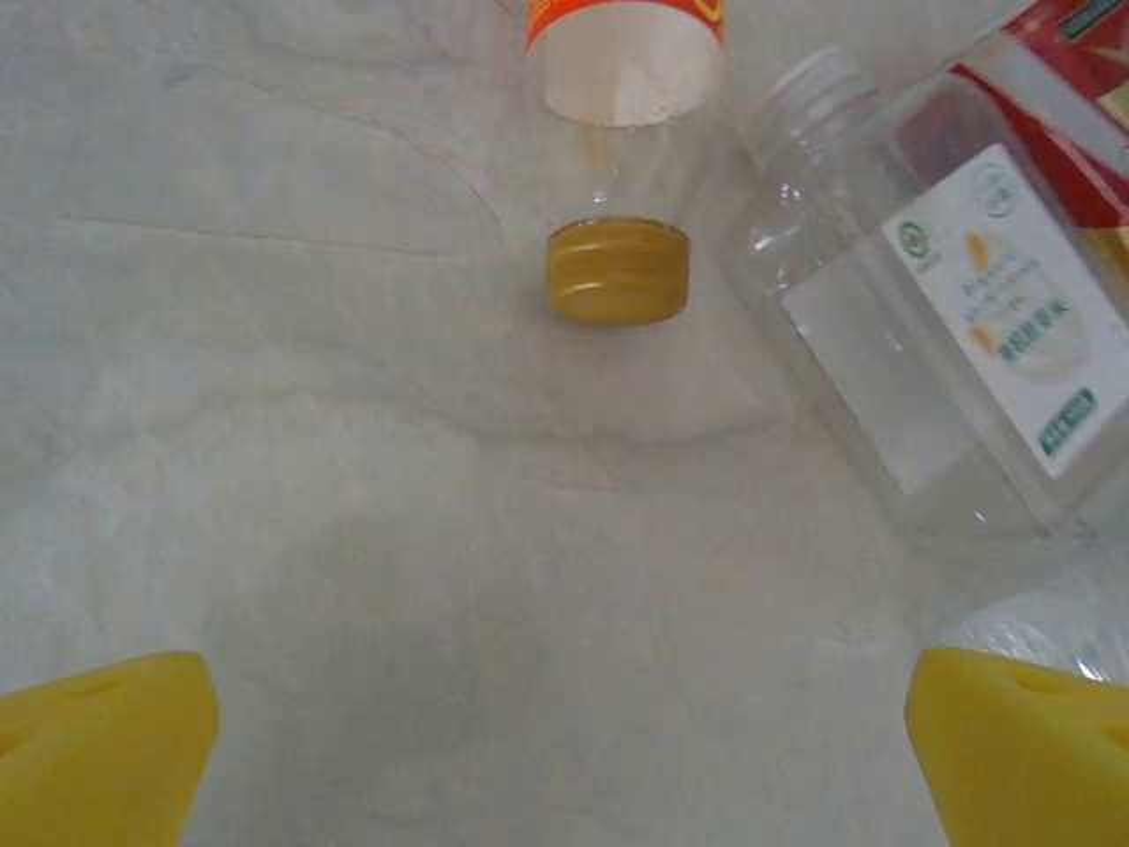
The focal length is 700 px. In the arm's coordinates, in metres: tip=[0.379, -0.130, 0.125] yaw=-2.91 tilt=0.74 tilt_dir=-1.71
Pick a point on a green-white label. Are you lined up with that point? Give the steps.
Green-white label: pixel (1020, 300)
Where the gripper would land if lowered straight down: (437, 635)
Offset right in the picture ≈ 0.159 m
Offset up in the picture ≈ 0.094 m
Picture right, in the arm's axes = (cos(yaw), sin(yaw)) = (cos(-2.91), sin(-2.91)) = (-0.973, -0.230)
Picture up, in the arm's axes = (-sin(yaw), cos(yaw)) = (0.230, -0.973)
Move = offset right × picture right + offset up × picture up = 0.159 × (-0.973, -0.230) + 0.094 × (0.230, -0.973) = (-0.133, -0.128) m
New position = tip + move = (0.379, -0.130) + (-0.133, -0.128) = (0.246, -0.258) m
Distance to move = √((-0.133)² + (-0.128)²) = 0.185 m
Lined up (within 0.02 m)? 0.185 ≥ 0.02, so no
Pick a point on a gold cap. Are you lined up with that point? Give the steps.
Gold cap: pixel (618, 269)
Where the gripper would land if lowered straight down: (437, 635)
Offset right in the picture ≈ 0.035 m
Offset up in the picture ≈ 0.092 m
Picture right, in the arm's axes = (cos(yaw), sin(yaw)) = (cos(-2.91), sin(-2.91)) = (-0.973, -0.230)
Picture up, in the arm's axes = (-sin(yaw), cos(yaw)) = (0.230, -0.973)
Move = offset right × picture right + offset up × picture up = 0.035 × (-0.973, -0.230) + 0.092 × (0.230, -0.973) = (-0.013, -0.098) m
New position = tip + move = (0.379, -0.130) + (-0.013, -0.098) = (0.366, -0.228) m
Distance to move = √((-0.013)² + (-0.098)²) = 0.099 m
Lined up (within 0.02 m)? 0.099 ≥ 0.02, so no
